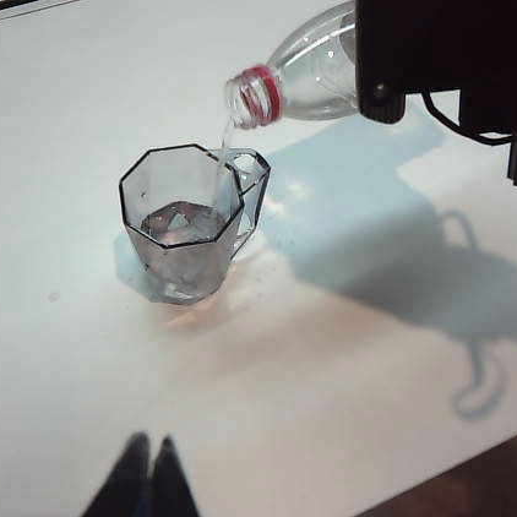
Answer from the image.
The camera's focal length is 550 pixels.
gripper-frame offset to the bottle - Right: 0.06 m / up: 0.01 m / forward: 0.23 m
